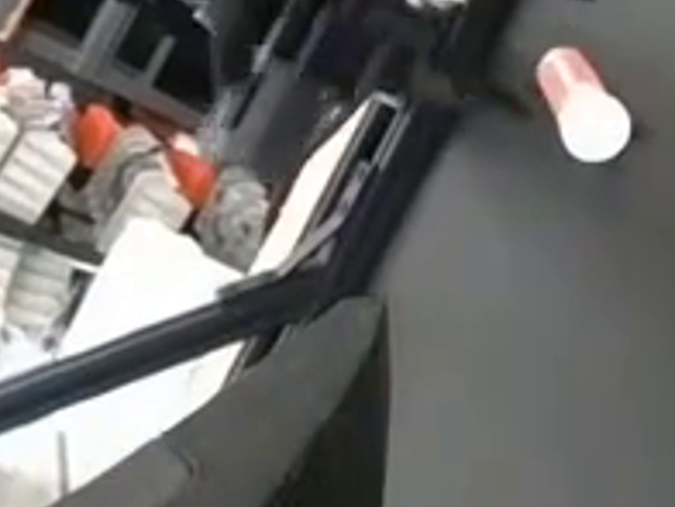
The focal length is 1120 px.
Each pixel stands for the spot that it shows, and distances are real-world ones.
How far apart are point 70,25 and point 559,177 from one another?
12.054 ft

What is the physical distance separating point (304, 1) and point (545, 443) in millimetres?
175

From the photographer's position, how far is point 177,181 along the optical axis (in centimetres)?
301.2

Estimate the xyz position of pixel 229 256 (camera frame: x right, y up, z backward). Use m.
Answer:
(-0.269, -0.003, -2.950)

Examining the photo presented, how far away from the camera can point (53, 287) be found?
2689mm

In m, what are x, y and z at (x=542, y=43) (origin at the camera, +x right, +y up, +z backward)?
(0.100, 0.102, -0.527)

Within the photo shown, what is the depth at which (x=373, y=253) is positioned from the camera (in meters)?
0.593

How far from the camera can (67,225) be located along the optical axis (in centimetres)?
275.6

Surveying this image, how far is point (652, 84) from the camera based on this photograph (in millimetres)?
423

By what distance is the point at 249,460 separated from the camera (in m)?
0.073

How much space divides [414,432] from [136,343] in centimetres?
17.5

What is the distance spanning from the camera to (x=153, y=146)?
3.086 meters

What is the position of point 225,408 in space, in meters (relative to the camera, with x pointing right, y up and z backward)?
(-0.008, -0.011, -0.081)

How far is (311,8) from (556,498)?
0.183 metres

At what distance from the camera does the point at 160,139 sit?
10.266 ft

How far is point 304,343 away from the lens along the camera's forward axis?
0.094 metres

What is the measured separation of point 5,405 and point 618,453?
33.3 centimetres
